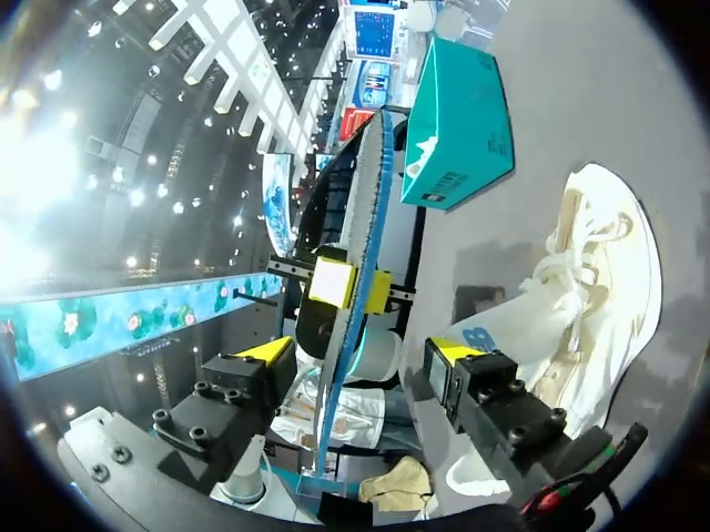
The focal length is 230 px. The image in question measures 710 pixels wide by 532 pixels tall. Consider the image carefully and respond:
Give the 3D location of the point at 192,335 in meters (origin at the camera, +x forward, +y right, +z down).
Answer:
(4.914, -4.533, 2.168)

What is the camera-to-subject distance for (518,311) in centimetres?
11.3

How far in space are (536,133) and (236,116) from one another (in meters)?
7.22

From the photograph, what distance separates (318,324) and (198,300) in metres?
6.62

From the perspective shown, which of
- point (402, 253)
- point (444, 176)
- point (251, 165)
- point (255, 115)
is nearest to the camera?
point (444, 176)

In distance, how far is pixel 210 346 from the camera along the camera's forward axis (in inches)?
222.15

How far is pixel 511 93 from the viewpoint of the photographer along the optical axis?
0.28 m

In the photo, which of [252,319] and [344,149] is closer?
[344,149]

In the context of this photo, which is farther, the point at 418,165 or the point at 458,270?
the point at 418,165

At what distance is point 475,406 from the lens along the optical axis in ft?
0.19

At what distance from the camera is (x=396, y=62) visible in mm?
5504

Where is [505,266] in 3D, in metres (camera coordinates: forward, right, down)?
(0.316, 0.226, 0.018)

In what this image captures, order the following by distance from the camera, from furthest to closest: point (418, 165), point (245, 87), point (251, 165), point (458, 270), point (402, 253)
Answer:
point (251, 165)
point (245, 87)
point (402, 253)
point (418, 165)
point (458, 270)

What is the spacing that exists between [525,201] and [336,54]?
9939 millimetres

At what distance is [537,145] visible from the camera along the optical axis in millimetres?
234

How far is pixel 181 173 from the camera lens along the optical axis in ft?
13.30

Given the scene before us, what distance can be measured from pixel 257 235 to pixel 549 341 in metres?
7.70

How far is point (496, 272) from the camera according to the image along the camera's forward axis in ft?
1.12

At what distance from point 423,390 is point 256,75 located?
8.00m

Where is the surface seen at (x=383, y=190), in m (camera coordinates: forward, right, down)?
(0.091, 0.009, -0.026)

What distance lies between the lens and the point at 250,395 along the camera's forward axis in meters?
0.06

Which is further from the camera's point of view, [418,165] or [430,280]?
[430,280]

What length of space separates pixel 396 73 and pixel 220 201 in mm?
6492
